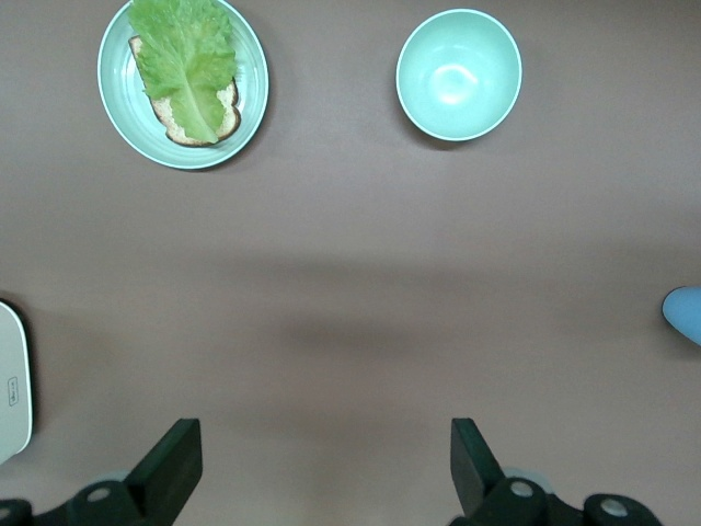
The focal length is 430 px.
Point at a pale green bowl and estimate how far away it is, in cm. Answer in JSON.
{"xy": [458, 66], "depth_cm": 49.3}
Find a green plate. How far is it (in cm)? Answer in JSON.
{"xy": [125, 101], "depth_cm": 50.9}
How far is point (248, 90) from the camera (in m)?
0.51
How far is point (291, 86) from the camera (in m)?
0.51
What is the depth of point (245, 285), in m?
0.56
